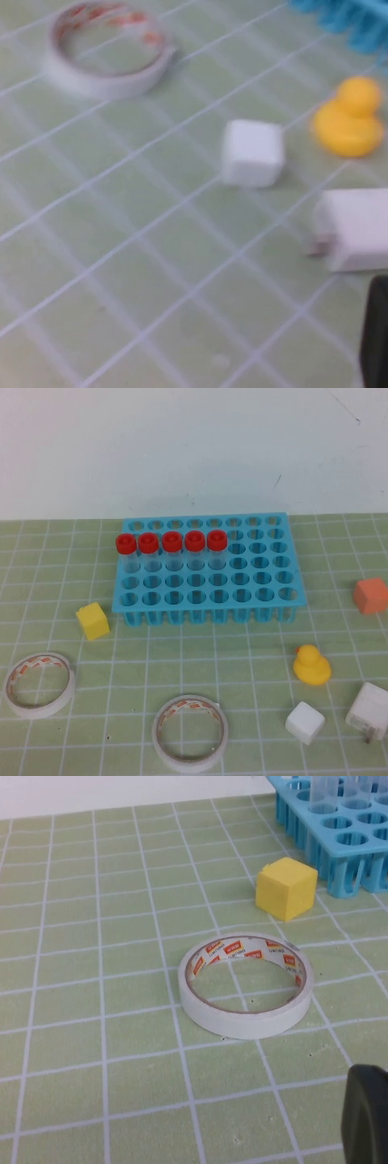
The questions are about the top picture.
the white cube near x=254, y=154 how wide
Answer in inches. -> 1.6
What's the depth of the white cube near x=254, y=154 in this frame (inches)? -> 16.0
